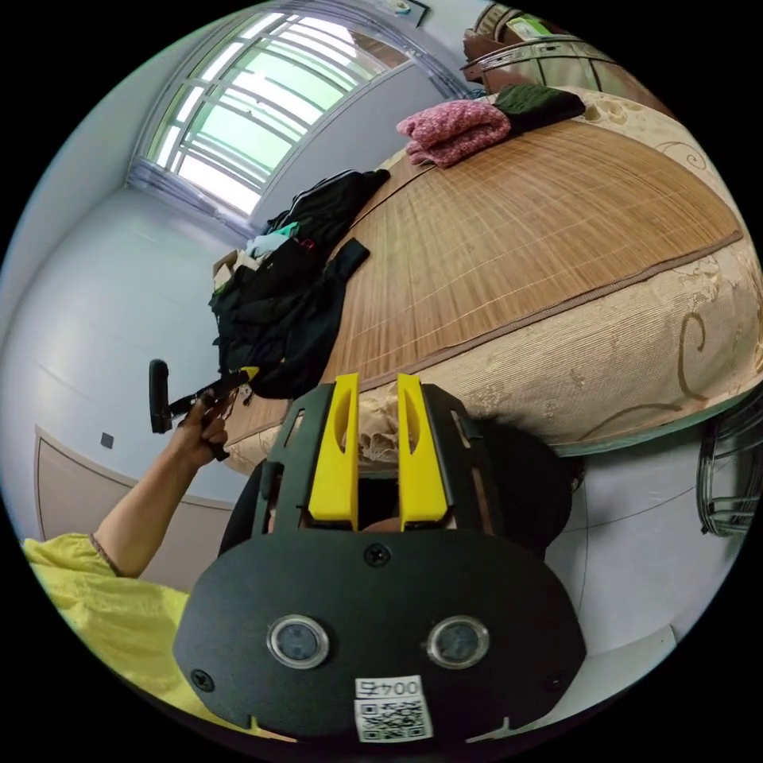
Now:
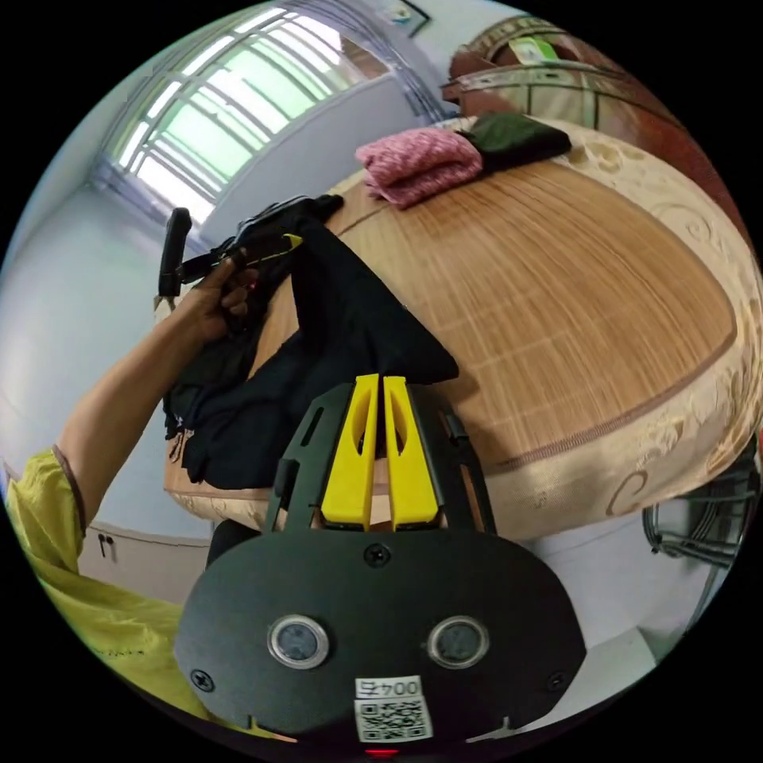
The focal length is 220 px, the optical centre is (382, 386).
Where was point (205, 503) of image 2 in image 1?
[255, 443]
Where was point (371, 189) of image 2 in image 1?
[415, 156]
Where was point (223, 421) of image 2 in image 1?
[282, 359]
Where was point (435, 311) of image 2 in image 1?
[486, 220]
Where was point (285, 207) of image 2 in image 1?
[336, 180]
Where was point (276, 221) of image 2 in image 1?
[328, 192]
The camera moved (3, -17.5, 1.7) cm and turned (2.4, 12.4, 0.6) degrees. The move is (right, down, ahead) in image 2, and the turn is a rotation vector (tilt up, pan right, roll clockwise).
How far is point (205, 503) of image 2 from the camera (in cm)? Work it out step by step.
Same point in image 1: (255, 443)
Lens distortion: too large to triangulate
Estimated depth: about 56.1 cm
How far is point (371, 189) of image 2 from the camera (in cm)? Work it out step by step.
Same point in image 1: (415, 156)
Lens distortion: too large to triangulate
Estimated depth: about 63.4 cm
